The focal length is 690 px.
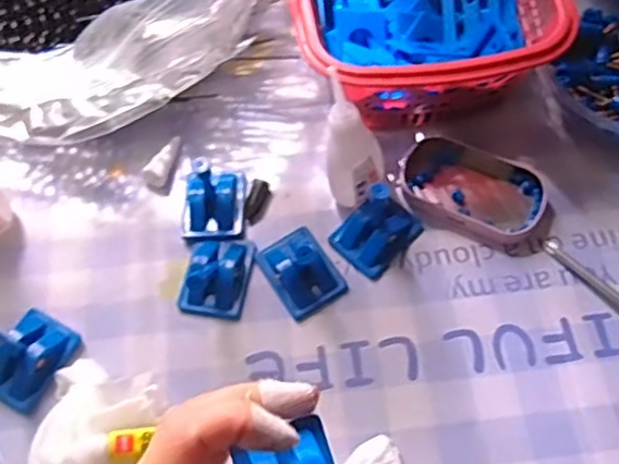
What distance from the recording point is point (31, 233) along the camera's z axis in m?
0.401

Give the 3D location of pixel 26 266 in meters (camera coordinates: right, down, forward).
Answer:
(-0.158, 0.018, 0.391)

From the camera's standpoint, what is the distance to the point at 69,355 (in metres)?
0.363

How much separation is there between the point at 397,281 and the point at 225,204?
0.344 feet

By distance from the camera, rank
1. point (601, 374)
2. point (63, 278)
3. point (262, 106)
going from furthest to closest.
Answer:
point (262, 106) > point (63, 278) > point (601, 374)

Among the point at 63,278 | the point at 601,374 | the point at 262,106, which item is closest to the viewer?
the point at 601,374

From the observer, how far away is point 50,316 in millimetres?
374

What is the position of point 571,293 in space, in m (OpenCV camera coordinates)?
(0.138, 0.031, 0.367)

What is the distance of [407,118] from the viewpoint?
1.332 feet

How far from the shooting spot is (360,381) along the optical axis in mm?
353

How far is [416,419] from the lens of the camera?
343 millimetres

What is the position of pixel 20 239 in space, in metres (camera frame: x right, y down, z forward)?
(-0.166, 0.003, 0.402)

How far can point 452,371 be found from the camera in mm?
353

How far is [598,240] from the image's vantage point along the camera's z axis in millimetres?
380

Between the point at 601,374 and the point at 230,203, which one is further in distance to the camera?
the point at 230,203

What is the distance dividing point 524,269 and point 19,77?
0.268m

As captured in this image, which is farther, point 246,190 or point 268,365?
point 246,190

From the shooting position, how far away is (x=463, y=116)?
41.2 centimetres

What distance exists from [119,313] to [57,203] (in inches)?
3.27

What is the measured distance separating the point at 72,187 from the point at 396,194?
19.1 centimetres

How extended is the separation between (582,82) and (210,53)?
0.219 meters

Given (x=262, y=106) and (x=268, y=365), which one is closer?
(x=268, y=365)
